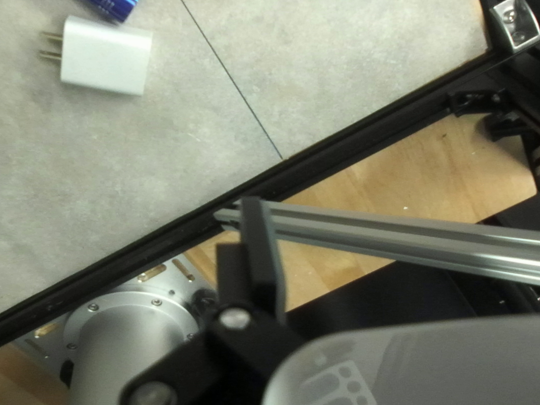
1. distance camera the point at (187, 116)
Maybe 37.6 centimetres.
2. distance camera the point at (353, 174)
Maybe 42.6 centimetres.
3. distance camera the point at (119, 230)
Maybe 42.2 centimetres.
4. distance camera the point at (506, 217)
Maybe 49.5 centimetres.
